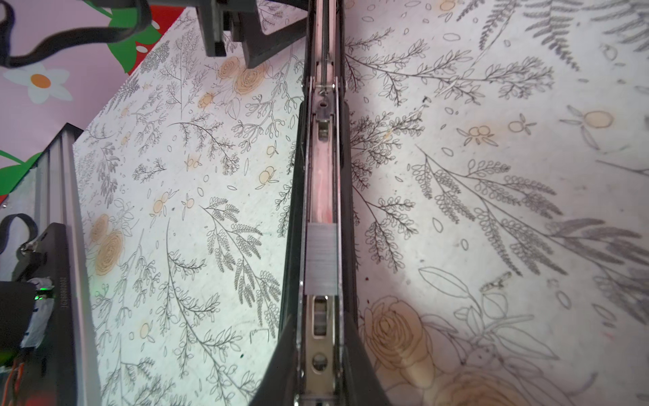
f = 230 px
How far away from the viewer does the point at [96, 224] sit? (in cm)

23.9

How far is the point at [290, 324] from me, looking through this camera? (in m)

0.077

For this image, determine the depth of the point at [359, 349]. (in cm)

6.6

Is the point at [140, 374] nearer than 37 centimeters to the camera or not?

yep

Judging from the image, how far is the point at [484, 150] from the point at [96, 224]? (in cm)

34.5

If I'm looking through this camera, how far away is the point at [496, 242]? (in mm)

97

